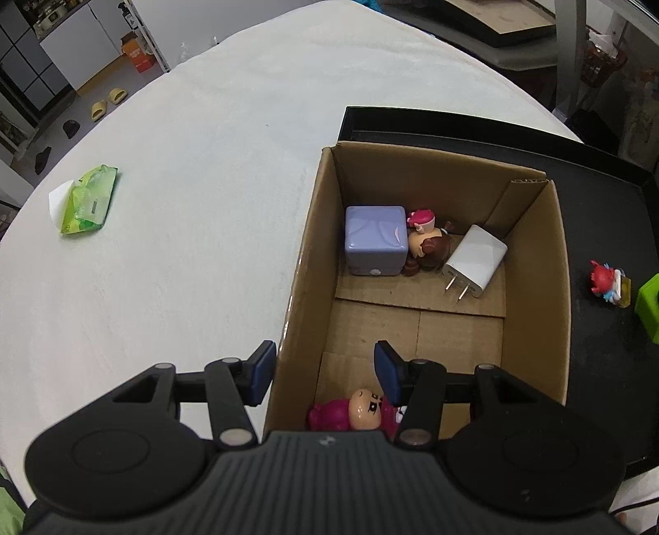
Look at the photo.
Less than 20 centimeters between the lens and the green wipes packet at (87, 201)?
No
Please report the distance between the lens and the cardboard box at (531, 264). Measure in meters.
0.174 meters
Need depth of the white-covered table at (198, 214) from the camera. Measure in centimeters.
30.2 centimeters
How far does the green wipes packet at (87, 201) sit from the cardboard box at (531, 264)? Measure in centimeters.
48.4 centimeters
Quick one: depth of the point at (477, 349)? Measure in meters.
0.209 meters
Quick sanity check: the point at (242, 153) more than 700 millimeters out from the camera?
No
